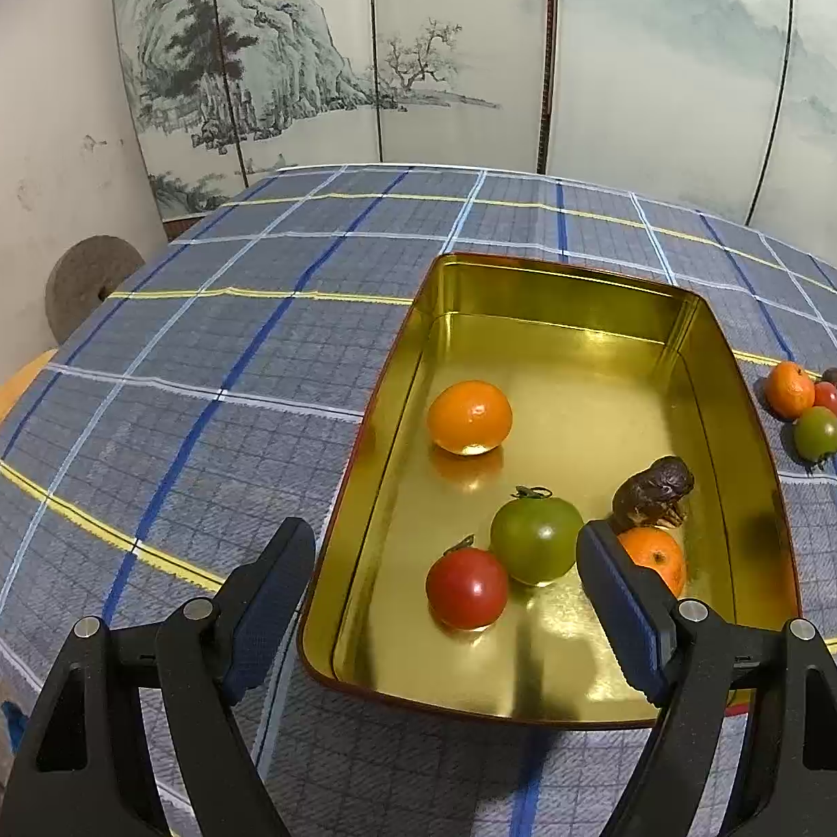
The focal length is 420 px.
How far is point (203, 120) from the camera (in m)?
0.957
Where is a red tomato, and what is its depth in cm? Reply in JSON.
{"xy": [466, 582], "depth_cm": 13.8}
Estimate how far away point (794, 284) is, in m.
0.356
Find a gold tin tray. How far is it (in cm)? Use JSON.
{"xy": [618, 372], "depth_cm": 24.6}
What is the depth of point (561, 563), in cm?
14.7
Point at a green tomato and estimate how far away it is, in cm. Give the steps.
Position in the image: (535, 529)
Edge pixels: (511, 577), (559, 498)
Size in the image = √((559 − 511)² + (577 − 498)²) = 92 px
True size ≈ 3.5 cm
Distance from the camera = focal length × true size / size in the image = 420 × 3.5 / 92 = 16.0 cm
